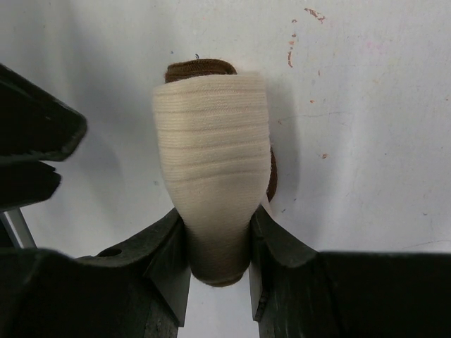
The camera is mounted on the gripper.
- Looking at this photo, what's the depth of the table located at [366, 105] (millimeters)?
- Roughly 120 mm.
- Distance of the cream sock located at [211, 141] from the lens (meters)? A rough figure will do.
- Roughly 0.10 m.
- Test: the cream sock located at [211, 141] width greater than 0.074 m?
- No.
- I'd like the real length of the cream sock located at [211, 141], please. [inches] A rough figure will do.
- Roughly 4 in.
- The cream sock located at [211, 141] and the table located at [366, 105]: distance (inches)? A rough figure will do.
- Roughly 3 in.
